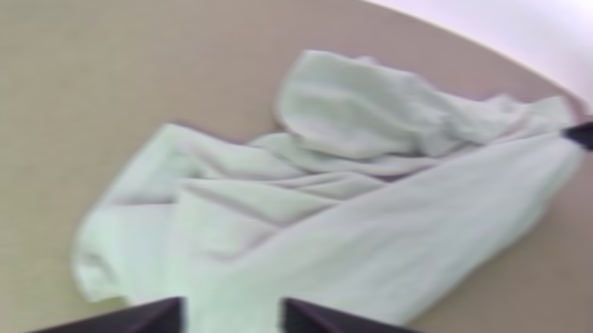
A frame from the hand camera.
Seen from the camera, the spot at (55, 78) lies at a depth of 30.8 centimetres.
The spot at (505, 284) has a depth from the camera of 41.1 centimetres.
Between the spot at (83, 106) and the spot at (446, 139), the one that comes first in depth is the spot at (83, 106).
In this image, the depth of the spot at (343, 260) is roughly 31.2 centimetres.
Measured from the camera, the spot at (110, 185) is 28.9 centimetres away.
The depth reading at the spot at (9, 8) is 31.9 centimetres.
